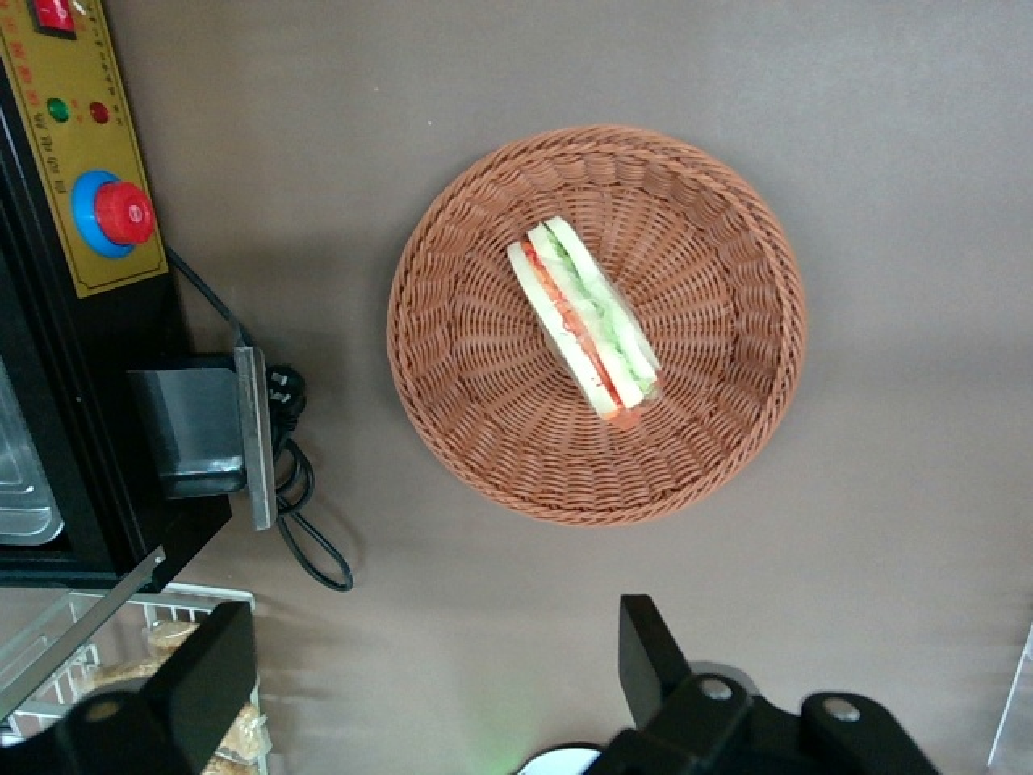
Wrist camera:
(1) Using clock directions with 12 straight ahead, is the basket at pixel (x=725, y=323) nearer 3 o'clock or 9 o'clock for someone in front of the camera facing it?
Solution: 9 o'clock
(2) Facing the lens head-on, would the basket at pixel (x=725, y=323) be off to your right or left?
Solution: Left
